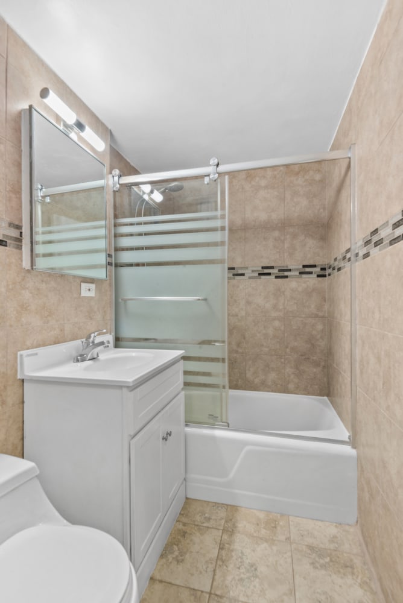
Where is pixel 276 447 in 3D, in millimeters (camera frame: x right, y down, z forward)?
(418, 813, 1670)

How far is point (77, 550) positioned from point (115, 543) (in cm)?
10

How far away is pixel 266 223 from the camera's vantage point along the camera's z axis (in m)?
2.65

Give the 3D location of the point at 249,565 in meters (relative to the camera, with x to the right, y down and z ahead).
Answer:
(0.21, 1.17, 1.33)

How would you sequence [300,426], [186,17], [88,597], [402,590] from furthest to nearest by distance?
[300,426] > [186,17] > [402,590] > [88,597]

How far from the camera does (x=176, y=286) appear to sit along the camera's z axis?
1914mm

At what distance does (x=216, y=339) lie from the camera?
1880mm

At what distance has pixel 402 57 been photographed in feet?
3.43

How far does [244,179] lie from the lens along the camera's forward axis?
2.71 metres

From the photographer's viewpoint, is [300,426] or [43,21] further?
[300,426]

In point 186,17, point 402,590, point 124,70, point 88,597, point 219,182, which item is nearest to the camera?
point 88,597

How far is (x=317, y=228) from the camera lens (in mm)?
2547

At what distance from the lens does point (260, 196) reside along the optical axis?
267 centimetres

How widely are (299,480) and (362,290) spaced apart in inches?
42.1

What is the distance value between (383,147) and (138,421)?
148 cm

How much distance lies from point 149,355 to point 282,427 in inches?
55.9

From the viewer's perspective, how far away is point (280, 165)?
1.74 metres

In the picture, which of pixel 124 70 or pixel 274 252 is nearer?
pixel 124 70

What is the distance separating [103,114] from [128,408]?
5.81 feet

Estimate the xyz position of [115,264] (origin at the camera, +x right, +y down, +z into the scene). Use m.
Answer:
(-0.59, -0.25, 2.04)

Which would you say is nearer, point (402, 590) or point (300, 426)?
point (402, 590)

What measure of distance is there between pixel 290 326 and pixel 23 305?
2029mm

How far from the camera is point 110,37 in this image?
1362 mm
